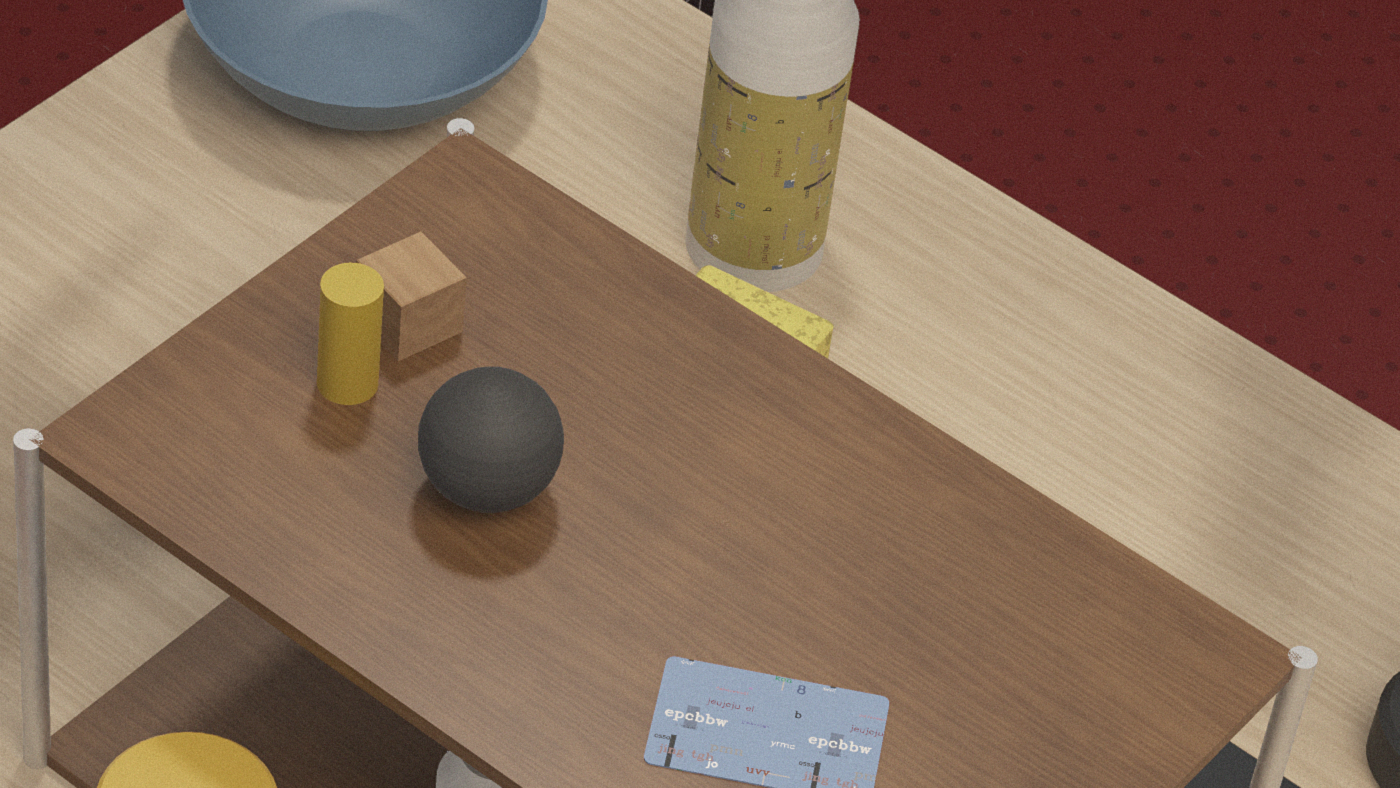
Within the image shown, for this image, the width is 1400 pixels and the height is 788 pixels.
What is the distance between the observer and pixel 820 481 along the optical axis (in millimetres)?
1683

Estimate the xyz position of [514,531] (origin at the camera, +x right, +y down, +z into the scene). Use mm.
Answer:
(-72, 54, 1649)

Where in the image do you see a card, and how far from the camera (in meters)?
(764, 728), 1.589 meters

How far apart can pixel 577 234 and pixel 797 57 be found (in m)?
0.210

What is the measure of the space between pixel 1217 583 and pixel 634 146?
38.1cm

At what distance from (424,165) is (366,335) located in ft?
0.486

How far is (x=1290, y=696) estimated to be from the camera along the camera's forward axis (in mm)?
1649

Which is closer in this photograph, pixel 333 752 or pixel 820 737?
pixel 820 737

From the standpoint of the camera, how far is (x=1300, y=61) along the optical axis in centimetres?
352.8

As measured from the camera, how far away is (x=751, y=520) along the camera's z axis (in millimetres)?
1665

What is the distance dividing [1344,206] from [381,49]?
1.443m

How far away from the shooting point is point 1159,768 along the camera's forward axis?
1595 mm

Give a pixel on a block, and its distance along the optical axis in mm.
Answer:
(417,295), 1690 mm

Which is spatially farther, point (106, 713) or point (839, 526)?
point (106, 713)

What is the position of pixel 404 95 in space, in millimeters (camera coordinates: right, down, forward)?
(-147, -149, 2110)

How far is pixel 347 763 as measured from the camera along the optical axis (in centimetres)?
180.2

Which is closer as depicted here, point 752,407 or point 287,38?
point 752,407

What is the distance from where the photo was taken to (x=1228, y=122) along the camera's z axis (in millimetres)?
3465

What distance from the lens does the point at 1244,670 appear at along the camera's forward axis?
5.359 ft
